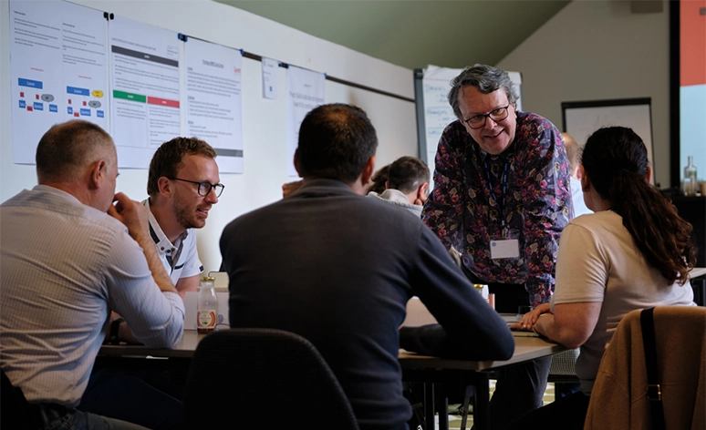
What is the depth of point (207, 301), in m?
2.336
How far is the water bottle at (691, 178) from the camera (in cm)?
713.3
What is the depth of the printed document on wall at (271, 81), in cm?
500.4
